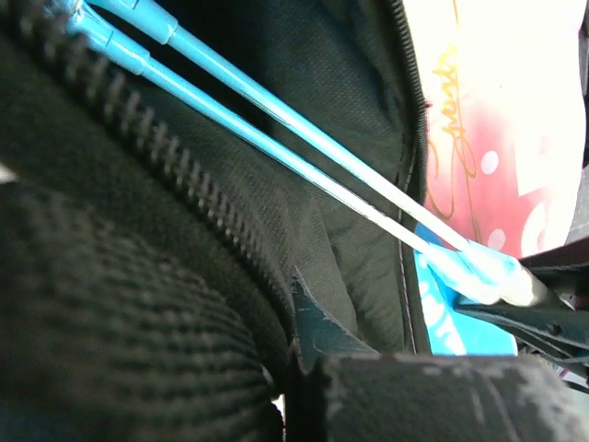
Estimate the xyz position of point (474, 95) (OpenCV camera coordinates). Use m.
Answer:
(0.133, -0.093, 0.299)

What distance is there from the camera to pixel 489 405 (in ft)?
0.103

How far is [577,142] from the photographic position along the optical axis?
0.372 meters

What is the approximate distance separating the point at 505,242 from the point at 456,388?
36.6 centimetres

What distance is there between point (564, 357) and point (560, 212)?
164 mm

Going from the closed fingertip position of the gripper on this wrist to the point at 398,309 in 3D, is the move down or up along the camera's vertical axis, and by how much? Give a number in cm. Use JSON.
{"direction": "down", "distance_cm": 3.4}

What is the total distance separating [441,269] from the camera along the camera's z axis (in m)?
0.252

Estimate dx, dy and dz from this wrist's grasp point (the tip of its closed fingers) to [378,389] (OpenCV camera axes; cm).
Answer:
(1.4, -0.6, -11.7)

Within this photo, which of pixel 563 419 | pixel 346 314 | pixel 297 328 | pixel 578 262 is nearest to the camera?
pixel 563 419

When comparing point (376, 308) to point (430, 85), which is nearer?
point (376, 308)

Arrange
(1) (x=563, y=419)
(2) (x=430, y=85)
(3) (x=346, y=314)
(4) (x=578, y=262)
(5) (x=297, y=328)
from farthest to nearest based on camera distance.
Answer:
(2) (x=430, y=85)
(4) (x=578, y=262)
(3) (x=346, y=314)
(5) (x=297, y=328)
(1) (x=563, y=419)

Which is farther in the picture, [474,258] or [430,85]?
[430,85]

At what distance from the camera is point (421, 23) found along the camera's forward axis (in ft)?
0.857

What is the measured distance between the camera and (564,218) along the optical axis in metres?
0.391

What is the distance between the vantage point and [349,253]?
0.210m

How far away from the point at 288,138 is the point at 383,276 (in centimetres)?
10.8

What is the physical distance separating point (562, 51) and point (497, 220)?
0.149 meters

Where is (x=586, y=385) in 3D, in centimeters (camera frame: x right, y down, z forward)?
(30.2, 17.0, 41.7)

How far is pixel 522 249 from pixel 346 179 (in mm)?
261

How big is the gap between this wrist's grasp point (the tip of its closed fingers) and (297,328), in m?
0.063

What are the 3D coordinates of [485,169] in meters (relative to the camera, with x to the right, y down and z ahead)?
(0.153, -0.041, 0.324)

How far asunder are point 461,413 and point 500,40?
33.3 centimetres

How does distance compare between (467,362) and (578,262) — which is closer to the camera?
(467,362)

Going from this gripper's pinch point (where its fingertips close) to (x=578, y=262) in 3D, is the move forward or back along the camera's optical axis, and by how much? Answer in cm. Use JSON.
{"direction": "forward", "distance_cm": 9.7}

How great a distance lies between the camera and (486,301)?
269 millimetres

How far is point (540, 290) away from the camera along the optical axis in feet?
0.864

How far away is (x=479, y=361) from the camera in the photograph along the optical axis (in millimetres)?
34
